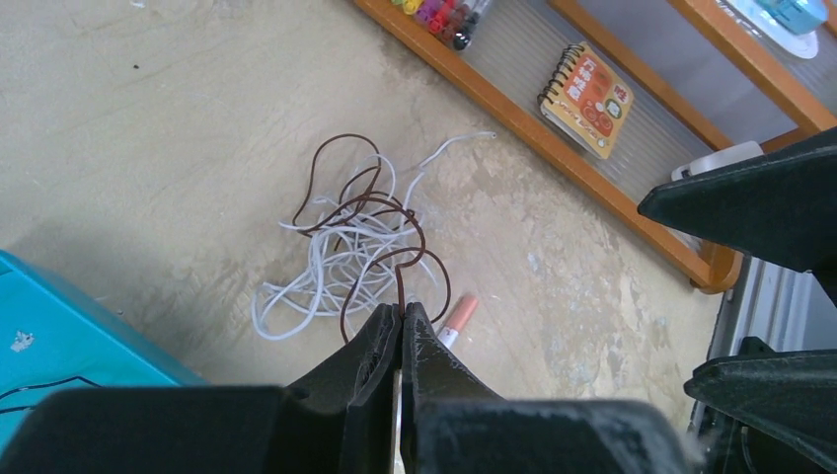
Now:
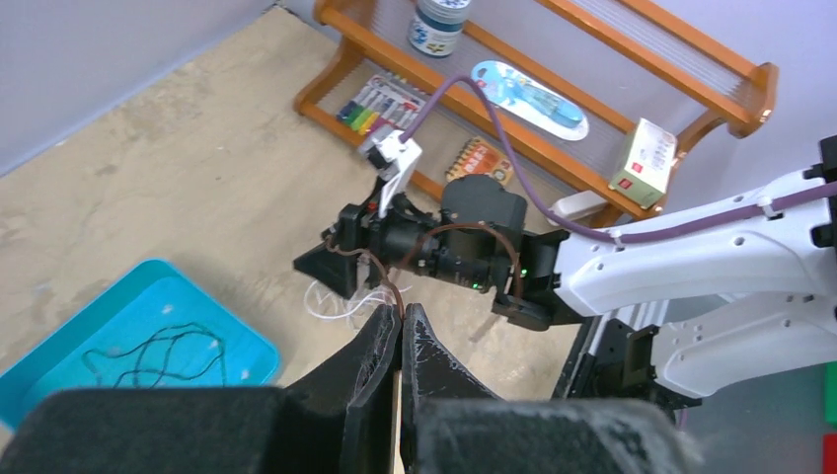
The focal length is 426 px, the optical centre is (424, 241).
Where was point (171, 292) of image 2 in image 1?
[30, 306]
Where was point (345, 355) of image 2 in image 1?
on the gripper
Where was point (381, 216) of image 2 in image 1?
moved
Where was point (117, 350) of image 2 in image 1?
out of view
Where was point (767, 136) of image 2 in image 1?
out of view
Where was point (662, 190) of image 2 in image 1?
out of view
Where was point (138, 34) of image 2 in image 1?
out of view
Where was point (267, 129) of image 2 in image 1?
out of view
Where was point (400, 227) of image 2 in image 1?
moved
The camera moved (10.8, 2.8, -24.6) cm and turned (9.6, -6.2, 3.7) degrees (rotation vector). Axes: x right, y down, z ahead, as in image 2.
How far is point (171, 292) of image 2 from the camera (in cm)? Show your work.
In image 1: (30, 306)
Lens distortion: small
With the camera's turn undone = (30, 306) rotated by (-9.6, 6.2, -3.7) degrees = (100, 396)
Shift in y = 396 - 292 = 104 px
Pixels from centre = 396 - 241 = 155 px
Depth = (focal length * move down - pixels from centre * move ahead) / shift = (426 * 2.8 - 155 * (-24.6)) / 104 = (1192.8 - (-3813)) / 104 = 5005.8 / 104 = 48.1 cm
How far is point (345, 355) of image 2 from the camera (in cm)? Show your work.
In image 1: it moves with the camera, so can't triangulate
Depth: about 9.3 cm
